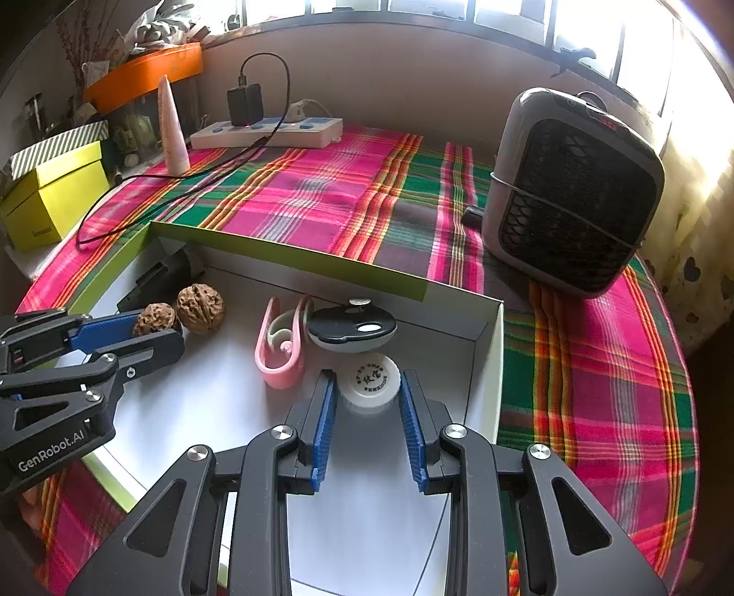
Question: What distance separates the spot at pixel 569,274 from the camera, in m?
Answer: 0.157 m

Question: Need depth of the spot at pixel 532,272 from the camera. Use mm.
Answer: 174 mm

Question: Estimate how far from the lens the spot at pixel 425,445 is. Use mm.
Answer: 73 mm

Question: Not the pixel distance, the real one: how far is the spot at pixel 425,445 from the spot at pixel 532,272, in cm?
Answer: 15.7 cm

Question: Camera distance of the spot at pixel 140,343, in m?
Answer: 0.101 m

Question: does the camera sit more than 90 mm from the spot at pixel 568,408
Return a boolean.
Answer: true

